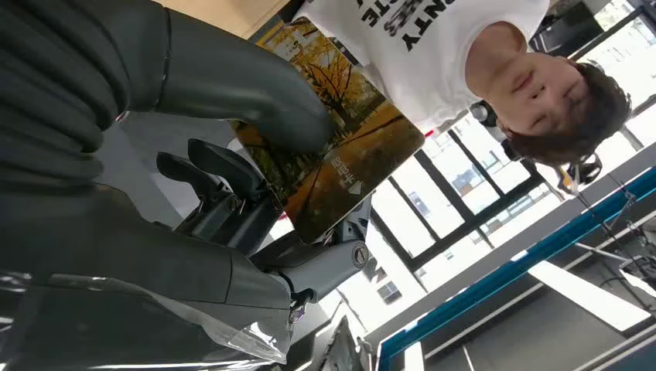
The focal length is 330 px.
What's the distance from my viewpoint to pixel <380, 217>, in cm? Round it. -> 574
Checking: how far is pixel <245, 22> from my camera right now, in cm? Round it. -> 58
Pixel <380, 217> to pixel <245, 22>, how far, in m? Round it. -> 5.32
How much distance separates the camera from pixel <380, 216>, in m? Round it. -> 5.75
